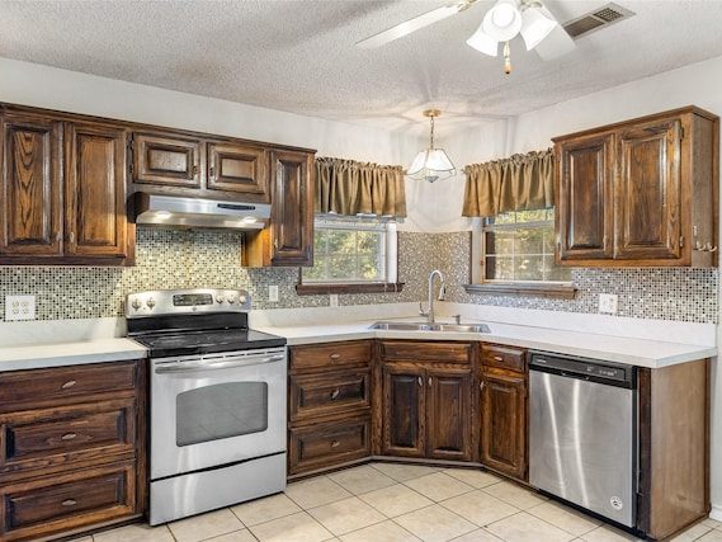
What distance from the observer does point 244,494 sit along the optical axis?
296 centimetres

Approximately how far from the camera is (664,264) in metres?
2.74

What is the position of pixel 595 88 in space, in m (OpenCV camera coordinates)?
(1.48, -1.15, 3.33)

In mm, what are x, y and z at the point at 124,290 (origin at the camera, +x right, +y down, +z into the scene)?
(-1451, 117, 3220)

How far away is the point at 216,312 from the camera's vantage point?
3.49m

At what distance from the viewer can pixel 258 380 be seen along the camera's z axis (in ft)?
9.91

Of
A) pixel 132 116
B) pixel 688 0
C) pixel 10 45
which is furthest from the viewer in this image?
pixel 132 116

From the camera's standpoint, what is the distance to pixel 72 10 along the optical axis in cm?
235

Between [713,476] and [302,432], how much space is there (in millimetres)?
2299

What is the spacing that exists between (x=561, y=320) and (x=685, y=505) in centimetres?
128

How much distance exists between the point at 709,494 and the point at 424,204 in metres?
2.81

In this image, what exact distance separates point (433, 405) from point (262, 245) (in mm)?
1539

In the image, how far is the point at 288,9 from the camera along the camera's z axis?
2.34 metres

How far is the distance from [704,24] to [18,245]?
3511mm

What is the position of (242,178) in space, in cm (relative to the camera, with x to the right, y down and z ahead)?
(-75, -59, 333)

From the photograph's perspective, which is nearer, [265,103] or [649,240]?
[649,240]

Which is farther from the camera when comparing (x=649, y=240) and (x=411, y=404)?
(x=411, y=404)

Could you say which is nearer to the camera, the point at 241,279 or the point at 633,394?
the point at 633,394

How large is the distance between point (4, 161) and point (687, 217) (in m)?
3.45

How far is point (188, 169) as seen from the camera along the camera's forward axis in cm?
314

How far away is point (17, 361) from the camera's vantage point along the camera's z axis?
242cm

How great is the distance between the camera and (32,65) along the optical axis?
296 centimetres

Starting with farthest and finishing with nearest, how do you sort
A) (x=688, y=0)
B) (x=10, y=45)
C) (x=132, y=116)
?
(x=132, y=116), (x=10, y=45), (x=688, y=0)
